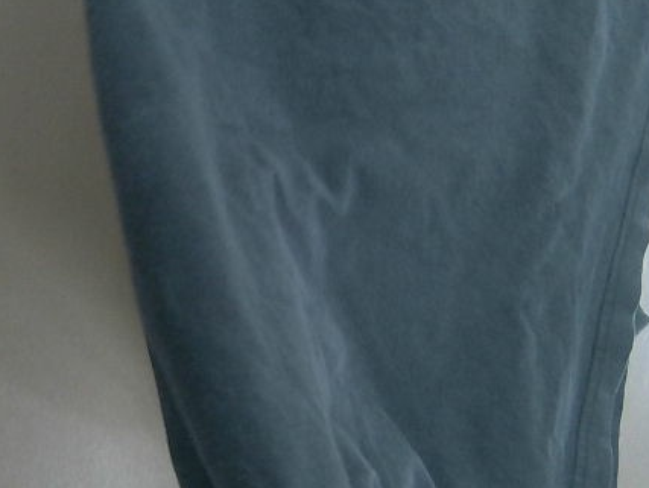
Please tell me the depth of the surface at <625, 119> as seen from the camera. Measure in cm. Answer in JSON.
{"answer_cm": 38.3}
What is the depth value of the surface at <333, 262> (cm)? Answer in JSON.
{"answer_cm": 27.0}
Less than 70 cm between the lens and the surface at <546, 140>? Answer in JSON.
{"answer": true}
Which would the camera see as farther away: the surface at <537, 26> or the surface at <351, 55>? Answer in JSON.
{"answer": "surface at <537, 26>"}
What's the z-distance of the surface at <488, 455> from the camera (cm)? Answer in JSON.
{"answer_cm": 31.9}
Find the real distance, not the image one, between the surface at <488, 455> and the surface at <546, 140>. Measure in cm. Answer in JSON.
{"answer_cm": 14.6}
How far is the surface at <432, 90> from me, looking through this camera (cm)? Answer in JSON.
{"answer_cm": 29.8}
